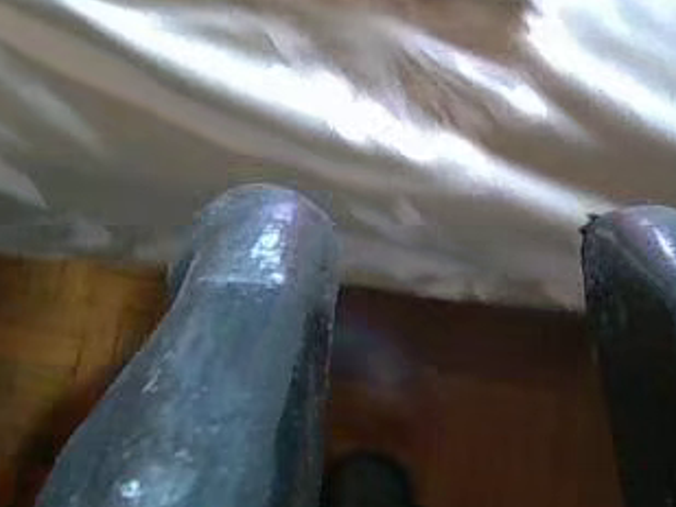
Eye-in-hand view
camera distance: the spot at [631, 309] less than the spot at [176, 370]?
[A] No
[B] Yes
[A]
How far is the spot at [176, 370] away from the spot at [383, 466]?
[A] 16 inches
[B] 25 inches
[B]
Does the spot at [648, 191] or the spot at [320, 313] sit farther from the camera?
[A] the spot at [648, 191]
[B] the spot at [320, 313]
[A]
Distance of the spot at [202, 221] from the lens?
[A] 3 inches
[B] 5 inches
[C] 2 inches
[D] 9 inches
[A]
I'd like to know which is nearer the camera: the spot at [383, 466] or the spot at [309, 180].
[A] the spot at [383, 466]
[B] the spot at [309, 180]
[B]
